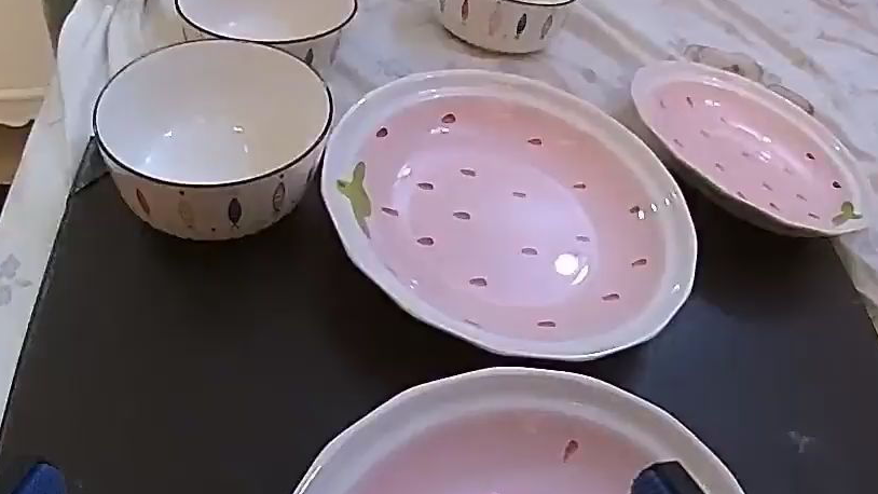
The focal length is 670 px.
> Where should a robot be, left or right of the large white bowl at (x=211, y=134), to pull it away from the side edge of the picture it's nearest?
right
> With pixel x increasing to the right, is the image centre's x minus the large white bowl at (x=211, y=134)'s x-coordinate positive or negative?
positive
